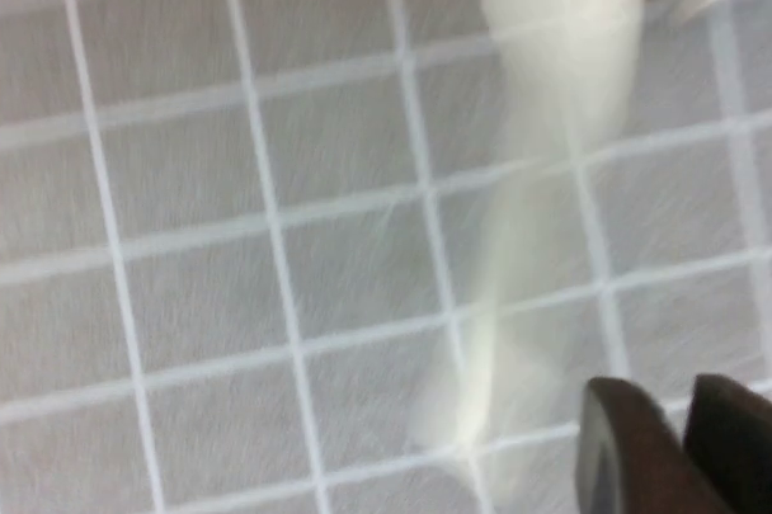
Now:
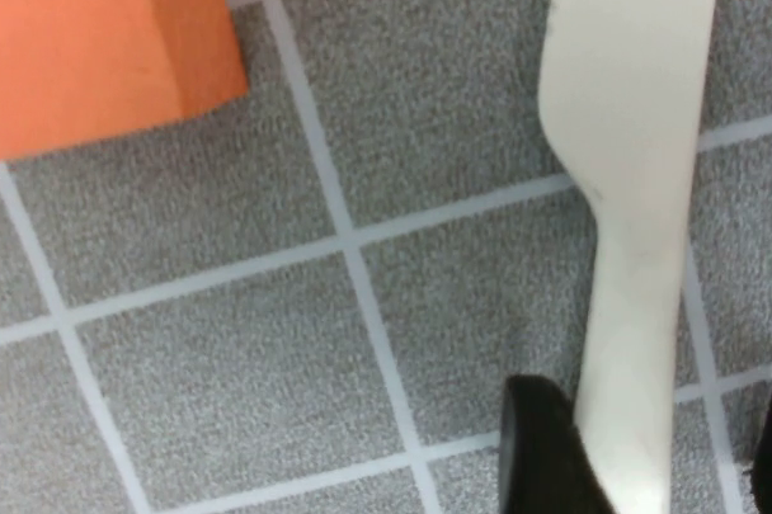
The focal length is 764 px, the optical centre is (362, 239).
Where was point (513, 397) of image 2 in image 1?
on the gripper
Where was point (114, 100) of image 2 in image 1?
out of view
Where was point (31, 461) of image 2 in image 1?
out of view
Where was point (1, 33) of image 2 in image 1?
out of view
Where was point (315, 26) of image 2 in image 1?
out of view
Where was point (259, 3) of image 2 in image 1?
out of view
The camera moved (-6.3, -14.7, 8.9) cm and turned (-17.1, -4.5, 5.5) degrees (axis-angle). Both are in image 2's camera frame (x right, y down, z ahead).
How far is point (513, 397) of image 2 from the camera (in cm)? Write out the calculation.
Same point in image 1: it moves with the camera, so can't triangulate
Estimated depth ≈ 10.3 cm
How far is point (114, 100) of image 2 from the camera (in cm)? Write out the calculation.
Same point in image 1: out of view, so can't triangulate
Estimated depth ≈ 9.9 cm
